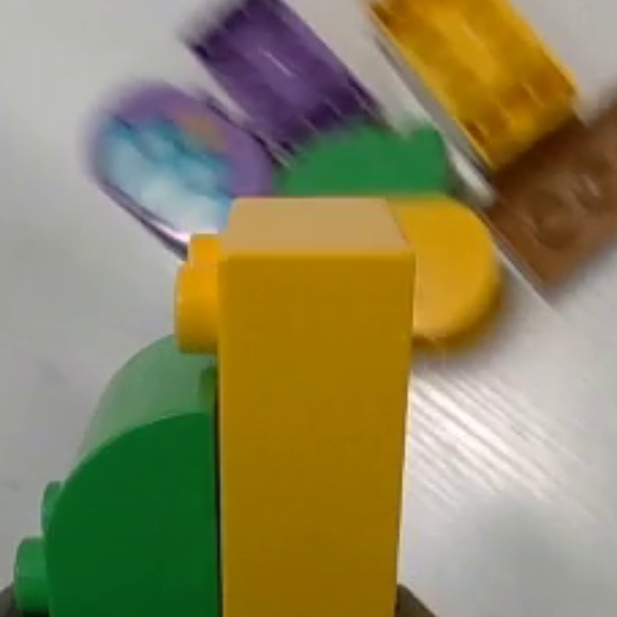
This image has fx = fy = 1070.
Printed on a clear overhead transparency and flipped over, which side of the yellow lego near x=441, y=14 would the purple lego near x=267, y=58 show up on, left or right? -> Right.
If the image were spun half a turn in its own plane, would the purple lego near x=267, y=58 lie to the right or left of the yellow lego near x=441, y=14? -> Right.
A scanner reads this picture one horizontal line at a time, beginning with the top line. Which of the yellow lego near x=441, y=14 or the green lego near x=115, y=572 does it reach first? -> The yellow lego.
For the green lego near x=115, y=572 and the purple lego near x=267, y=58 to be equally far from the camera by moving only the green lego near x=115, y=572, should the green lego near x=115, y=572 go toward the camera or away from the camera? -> Away from the camera.
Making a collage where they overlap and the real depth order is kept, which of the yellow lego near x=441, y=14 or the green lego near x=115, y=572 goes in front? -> The green lego.
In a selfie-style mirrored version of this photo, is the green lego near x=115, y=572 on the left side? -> No.
